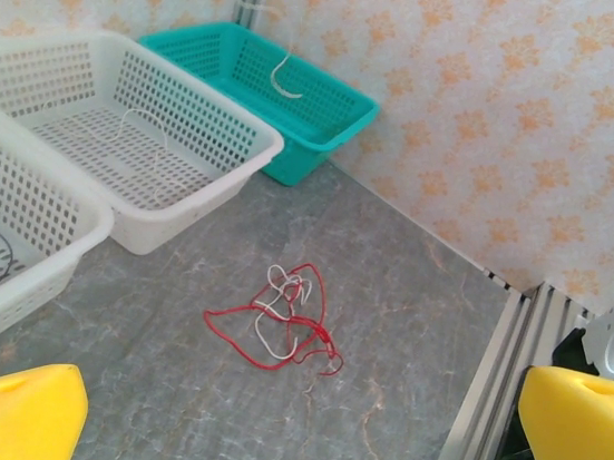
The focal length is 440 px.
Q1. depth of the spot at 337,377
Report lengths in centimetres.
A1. 47.4 centimetres

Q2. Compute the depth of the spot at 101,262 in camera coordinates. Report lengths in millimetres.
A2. 474 millimetres

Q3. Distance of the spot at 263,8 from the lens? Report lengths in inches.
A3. 32.9 inches

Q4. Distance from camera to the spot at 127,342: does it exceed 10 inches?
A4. yes

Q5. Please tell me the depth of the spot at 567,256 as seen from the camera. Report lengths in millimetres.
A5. 708 millimetres

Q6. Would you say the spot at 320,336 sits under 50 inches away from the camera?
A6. yes

